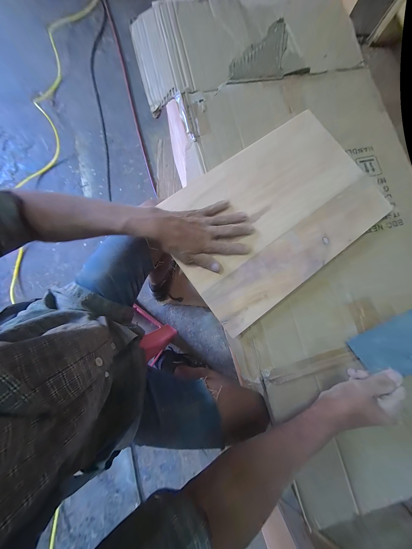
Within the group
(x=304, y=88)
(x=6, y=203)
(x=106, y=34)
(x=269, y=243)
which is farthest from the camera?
(x=106, y=34)

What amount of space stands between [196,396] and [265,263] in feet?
1.04

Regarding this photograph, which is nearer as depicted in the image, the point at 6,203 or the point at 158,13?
the point at 6,203

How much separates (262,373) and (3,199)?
421 mm

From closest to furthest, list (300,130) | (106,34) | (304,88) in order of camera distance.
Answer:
(300,130)
(304,88)
(106,34)

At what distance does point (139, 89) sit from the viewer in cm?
89.1

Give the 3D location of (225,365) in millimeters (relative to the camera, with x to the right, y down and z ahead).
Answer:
(82, 382, 733)

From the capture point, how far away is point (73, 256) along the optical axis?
2.575 ft

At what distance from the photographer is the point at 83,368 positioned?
0.703ft

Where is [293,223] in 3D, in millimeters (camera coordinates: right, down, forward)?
(159, -92, 318)

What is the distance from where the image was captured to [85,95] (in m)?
0.96

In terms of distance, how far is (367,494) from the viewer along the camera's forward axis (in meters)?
0.28

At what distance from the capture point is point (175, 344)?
748 mm

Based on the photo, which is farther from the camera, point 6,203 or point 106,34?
point 106,34

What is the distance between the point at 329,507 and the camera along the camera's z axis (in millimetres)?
281

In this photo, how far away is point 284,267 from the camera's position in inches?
11.99

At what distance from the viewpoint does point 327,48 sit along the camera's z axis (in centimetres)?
41.0

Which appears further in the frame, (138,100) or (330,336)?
(138,100)

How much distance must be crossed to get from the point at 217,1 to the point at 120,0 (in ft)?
4.76

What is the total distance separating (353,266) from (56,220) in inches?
19.14

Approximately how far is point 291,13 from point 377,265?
2.220 ft

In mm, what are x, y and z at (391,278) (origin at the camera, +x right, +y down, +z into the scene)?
(349, 7, 330)

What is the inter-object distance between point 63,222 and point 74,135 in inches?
43.47
